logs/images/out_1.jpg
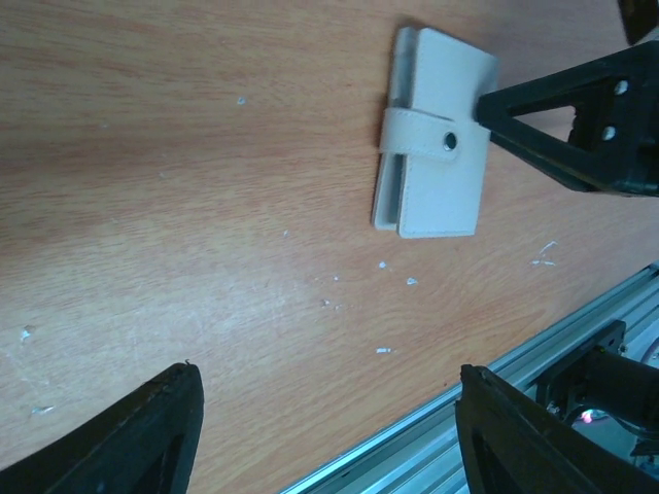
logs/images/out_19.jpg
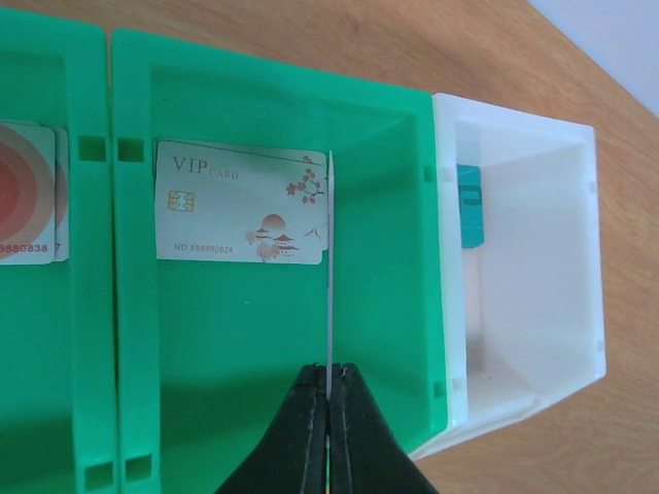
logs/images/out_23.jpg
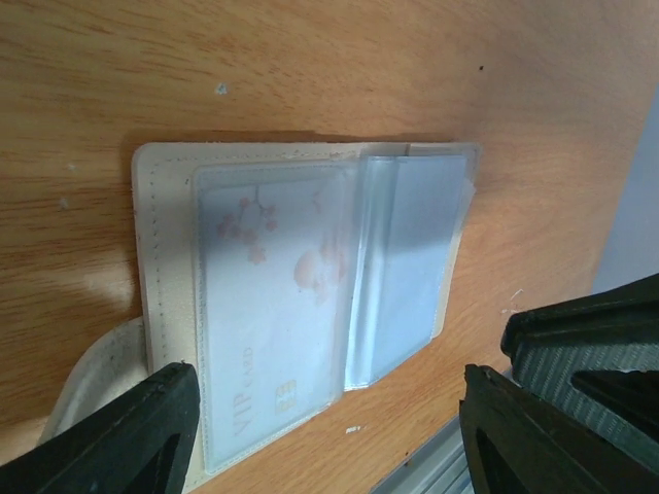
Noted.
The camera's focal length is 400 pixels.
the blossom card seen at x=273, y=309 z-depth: 0.126 metres
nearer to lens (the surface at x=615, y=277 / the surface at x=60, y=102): the surface at x=60, y=102
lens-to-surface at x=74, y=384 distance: 0.090 metres
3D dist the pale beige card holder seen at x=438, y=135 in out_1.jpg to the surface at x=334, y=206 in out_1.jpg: 0.067 metres
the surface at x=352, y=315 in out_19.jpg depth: 0.208 metres
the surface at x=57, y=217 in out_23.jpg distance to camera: 0.081 metres
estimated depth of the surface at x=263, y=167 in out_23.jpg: 0.111 metres
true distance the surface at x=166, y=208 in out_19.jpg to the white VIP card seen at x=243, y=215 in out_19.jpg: 0.036 metres
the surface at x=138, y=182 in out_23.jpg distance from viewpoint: 0.089 metres
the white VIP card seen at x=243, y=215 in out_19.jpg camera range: 0.200 metres
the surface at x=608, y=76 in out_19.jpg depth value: 0.382 metres
